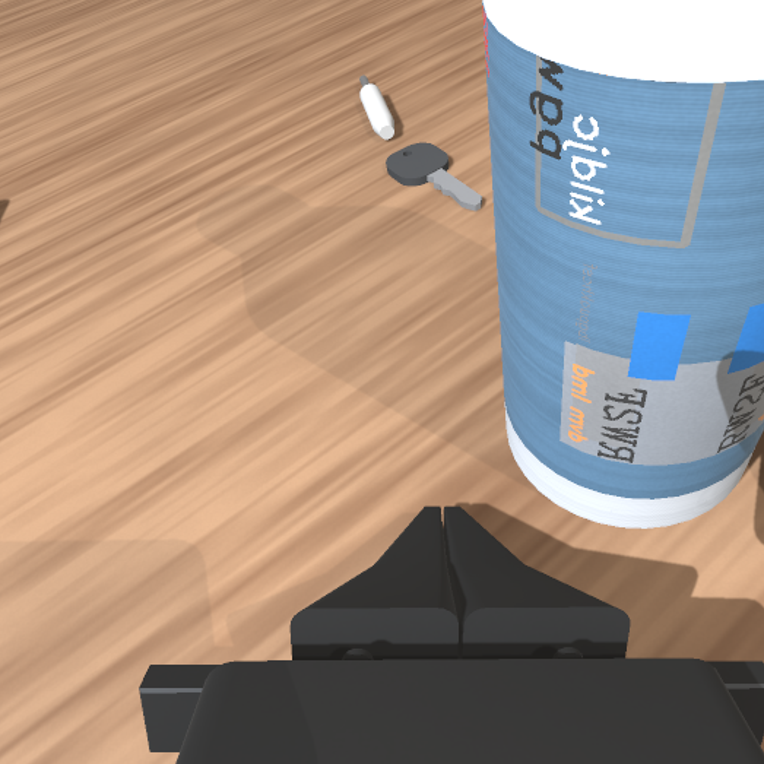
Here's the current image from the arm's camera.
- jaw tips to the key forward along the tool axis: 14.6 cm.
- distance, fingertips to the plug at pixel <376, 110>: 20.9 cm.
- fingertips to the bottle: Right by 3.1 cm, up by 8.1 cm, back by 4.7 cm.
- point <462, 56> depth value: 34.8 cm.
